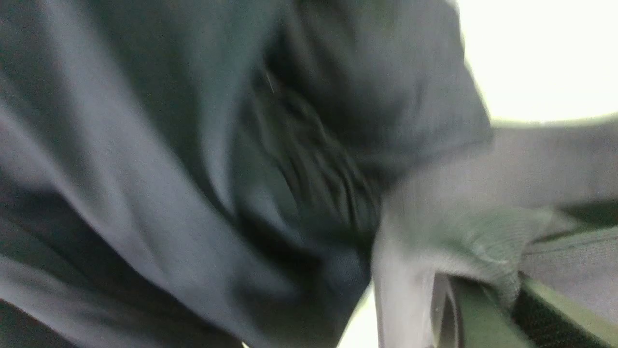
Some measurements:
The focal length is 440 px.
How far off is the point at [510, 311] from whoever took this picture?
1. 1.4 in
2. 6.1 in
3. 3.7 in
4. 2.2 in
3

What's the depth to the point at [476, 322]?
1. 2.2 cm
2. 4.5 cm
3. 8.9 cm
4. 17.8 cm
3

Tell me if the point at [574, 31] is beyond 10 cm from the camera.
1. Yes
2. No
1

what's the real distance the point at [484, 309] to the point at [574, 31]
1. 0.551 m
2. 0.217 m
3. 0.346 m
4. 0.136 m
2

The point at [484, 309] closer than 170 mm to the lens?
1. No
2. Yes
2

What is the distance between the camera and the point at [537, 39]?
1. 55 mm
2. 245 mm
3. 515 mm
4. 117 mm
2

